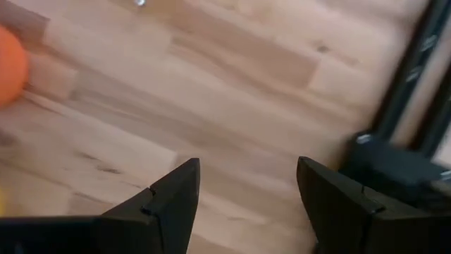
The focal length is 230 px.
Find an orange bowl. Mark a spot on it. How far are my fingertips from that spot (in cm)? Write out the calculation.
Where the fingertips would meet: pixel (252, 166), depth ≈ 10.9 cm
Orange bowl: pixel (13, 55), depth ≈ 23.8 cm
Forward = object depth - fingertip depth = 23.8 - 10.9 = 12.9 cm
Right of the fingertips ≈ -23.9 cm
Down from the fingertips ≈ -9.4 cm
Total distance = √(forward² + right² + down²) = √(12.9² + (-23.9)² + (-9.4)²) = 28.7 cm
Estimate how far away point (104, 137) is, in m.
0.274
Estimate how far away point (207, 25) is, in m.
0.262
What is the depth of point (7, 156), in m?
0.276
